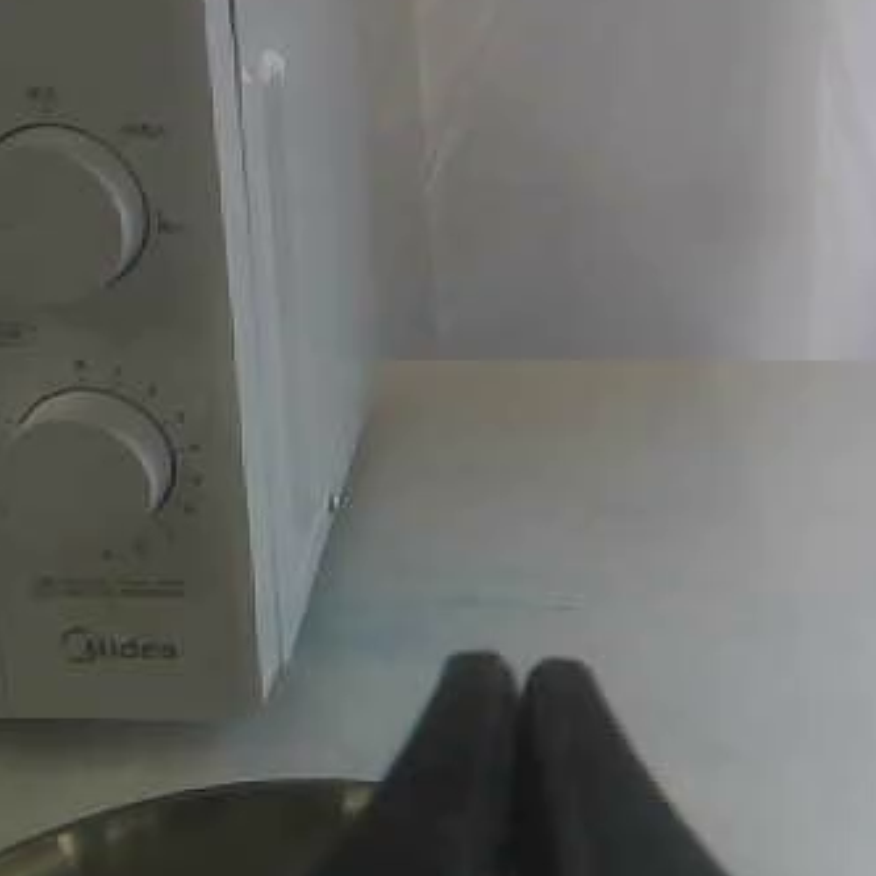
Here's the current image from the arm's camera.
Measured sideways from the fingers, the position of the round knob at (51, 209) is 12 centimetres left.
